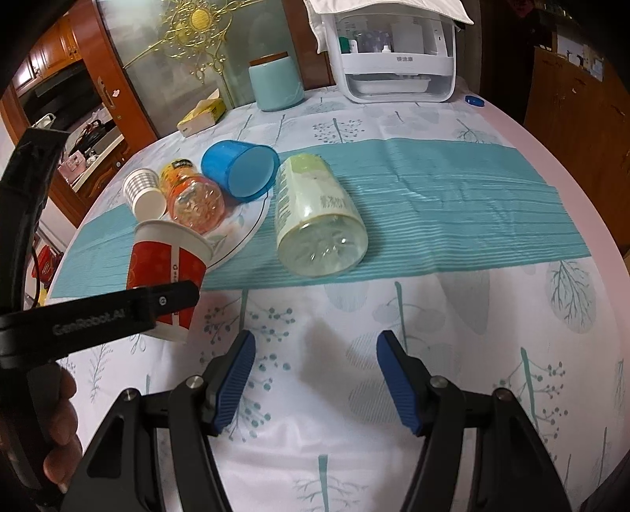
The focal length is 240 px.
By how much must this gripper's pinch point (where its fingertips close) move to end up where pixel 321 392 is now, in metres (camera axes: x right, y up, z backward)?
(0.002, -0.045, -0.019)

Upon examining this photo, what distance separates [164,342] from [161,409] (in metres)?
0.15

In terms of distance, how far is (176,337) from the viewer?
137 millimetres

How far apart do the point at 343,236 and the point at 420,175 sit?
15.6 centimetres

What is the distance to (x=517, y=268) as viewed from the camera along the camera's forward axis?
0.534ft

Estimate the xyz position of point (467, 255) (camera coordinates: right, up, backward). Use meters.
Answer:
(0.133, 0.014, -0.181)

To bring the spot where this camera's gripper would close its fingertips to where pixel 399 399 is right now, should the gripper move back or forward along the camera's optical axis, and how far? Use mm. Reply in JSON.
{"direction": "back", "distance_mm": 45}

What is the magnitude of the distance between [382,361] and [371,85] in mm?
484

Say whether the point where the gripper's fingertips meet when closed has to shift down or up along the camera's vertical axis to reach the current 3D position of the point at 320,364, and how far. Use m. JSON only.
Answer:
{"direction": "down", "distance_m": 0.028}

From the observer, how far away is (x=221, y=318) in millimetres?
192

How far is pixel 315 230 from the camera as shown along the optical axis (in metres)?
0.15

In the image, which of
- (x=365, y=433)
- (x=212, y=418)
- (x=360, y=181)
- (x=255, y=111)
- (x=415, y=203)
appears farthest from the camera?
(x=255, y=111)

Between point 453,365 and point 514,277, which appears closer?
point 453,365

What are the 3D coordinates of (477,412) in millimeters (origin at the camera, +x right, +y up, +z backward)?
(58, -50, -61)

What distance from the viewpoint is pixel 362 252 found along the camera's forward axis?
0.593ft

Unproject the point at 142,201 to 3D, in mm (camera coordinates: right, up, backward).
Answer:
(-239, 97, -258)

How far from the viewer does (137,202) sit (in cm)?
25.2

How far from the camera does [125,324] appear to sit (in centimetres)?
7.6

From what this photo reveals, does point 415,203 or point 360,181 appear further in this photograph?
point 360,181

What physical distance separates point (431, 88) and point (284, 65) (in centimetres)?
31.1

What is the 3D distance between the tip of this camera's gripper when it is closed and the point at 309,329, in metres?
0.05

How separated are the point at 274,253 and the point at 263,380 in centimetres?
11.2

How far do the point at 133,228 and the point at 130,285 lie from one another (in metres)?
0.26

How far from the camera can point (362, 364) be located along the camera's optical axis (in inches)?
6.04

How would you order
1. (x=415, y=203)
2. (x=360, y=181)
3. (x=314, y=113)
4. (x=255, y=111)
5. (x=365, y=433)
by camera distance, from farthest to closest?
(x=255, y=111) > (x=314, y=113) > (x=360, y=181) > (x=415, y=203) > (x=365, y=433)

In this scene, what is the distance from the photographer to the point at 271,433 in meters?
0.14

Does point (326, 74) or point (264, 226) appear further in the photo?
point (326, 74)
